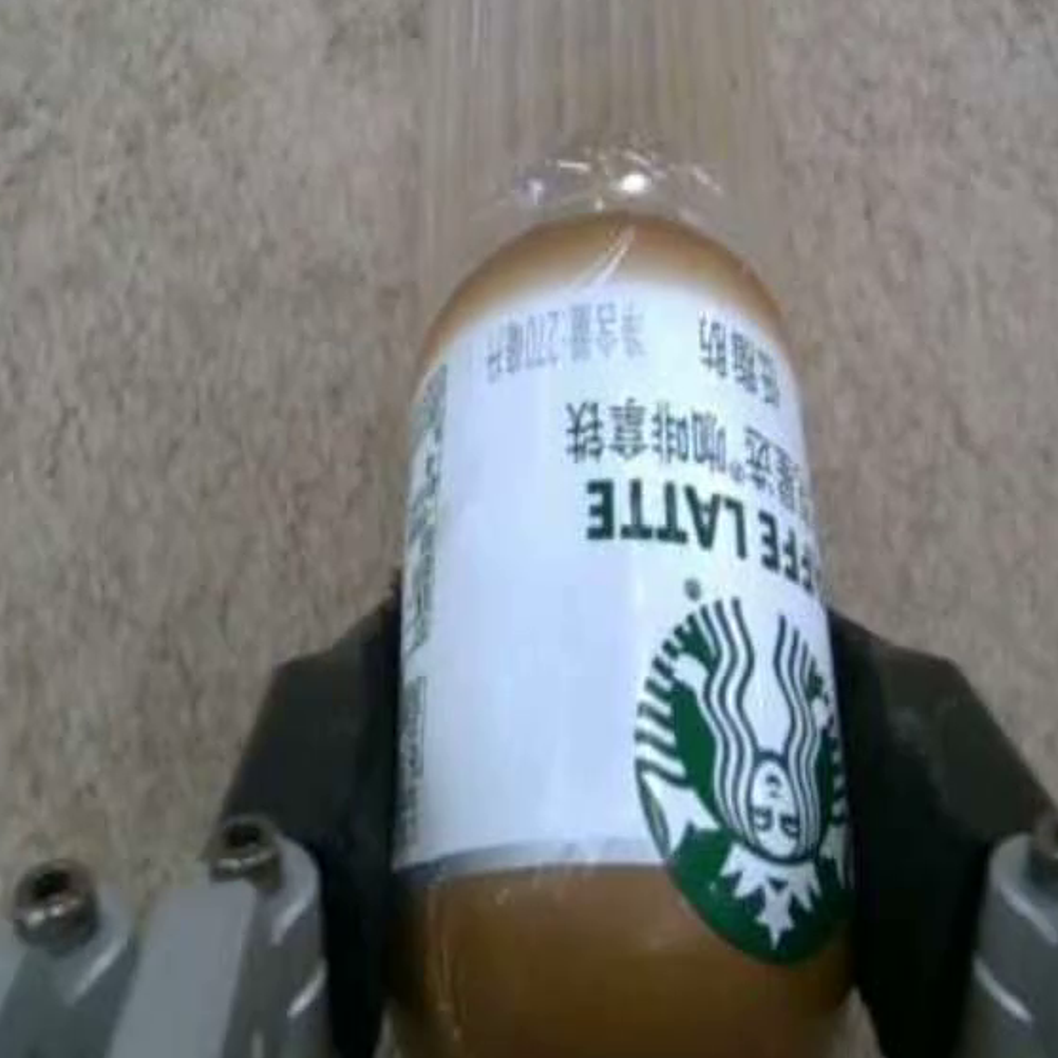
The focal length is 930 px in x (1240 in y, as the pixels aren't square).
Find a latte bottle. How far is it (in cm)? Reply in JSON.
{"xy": [625, 848], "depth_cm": 8.7}
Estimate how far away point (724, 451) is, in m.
0.101
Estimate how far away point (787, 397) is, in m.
0.112
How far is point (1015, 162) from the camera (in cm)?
16.1
